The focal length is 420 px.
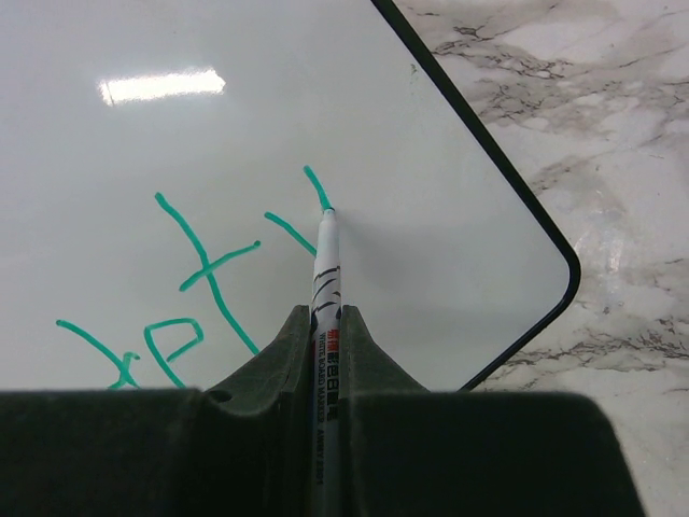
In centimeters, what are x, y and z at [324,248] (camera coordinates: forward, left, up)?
(16.2, 0.9, 0.5)

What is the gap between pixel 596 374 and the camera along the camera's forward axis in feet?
0.763

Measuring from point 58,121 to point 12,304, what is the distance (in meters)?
0.077

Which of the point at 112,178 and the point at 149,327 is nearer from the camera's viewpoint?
the point at 112,178

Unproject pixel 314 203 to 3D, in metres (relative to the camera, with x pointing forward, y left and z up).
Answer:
(0.176, 0.014, 0.024)

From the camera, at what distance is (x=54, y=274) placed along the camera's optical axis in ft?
0.558

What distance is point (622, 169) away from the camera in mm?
231

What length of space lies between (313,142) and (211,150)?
0.129 ft

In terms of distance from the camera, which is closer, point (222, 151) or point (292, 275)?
point (222, 151)

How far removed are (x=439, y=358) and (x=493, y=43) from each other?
188 millimetres

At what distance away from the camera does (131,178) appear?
162 millimetres

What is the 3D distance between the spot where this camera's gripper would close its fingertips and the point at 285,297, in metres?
0.044

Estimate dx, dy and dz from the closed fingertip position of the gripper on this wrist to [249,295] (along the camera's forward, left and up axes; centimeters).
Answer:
(3.5, 3.7, 0.5)

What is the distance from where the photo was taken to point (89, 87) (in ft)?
0.482

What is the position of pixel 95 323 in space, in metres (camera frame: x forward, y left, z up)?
(0.178, 0.107, -0.027)

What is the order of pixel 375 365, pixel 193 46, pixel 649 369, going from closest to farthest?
pixel 375 365, pixel 193 46, pixel 649 369

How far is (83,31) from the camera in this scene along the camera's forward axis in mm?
142

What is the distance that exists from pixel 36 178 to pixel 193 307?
0.076 metres

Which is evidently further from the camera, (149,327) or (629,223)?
(629,223)

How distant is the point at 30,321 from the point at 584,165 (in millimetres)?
284

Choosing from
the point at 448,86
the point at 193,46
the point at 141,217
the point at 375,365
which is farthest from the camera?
the point at 448,86

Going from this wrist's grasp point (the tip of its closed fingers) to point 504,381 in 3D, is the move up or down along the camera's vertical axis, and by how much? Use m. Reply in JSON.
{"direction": "down", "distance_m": 0.051}

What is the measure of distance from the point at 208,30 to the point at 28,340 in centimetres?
14.6

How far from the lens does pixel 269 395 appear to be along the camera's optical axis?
7.6cm

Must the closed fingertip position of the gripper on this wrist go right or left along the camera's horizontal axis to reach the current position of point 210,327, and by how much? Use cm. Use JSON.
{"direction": "left", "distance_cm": 5.5}

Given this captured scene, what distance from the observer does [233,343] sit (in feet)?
0.630

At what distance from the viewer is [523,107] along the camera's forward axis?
246 mm
